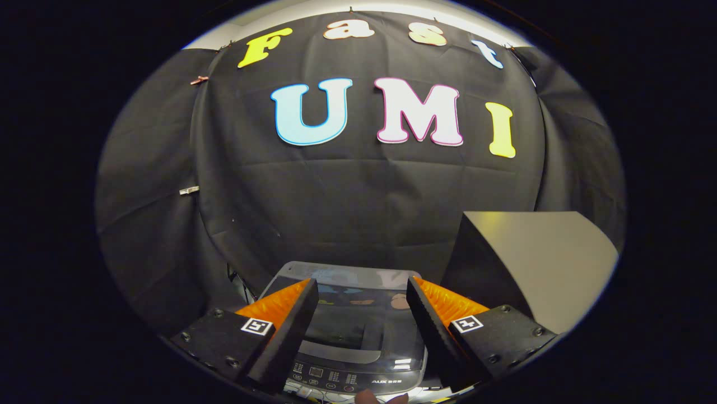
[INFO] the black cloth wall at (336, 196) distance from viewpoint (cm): 66
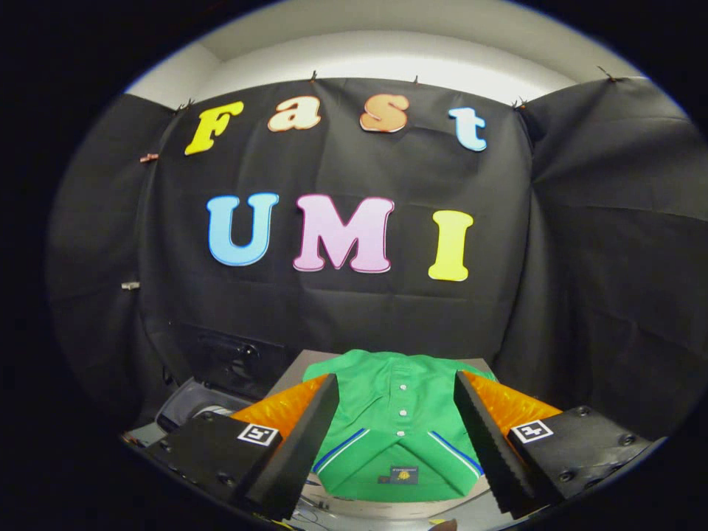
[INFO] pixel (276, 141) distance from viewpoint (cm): 93
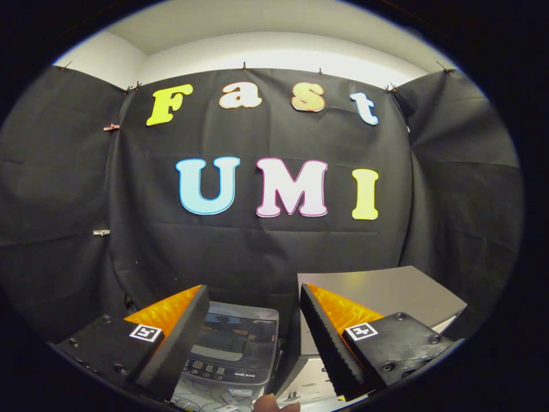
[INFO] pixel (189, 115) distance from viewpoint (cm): 86
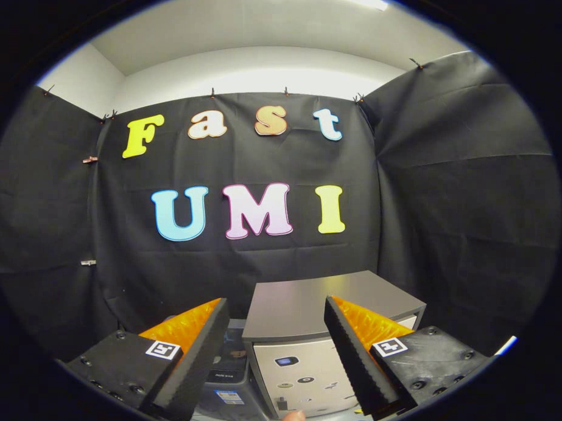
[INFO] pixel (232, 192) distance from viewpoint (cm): 101
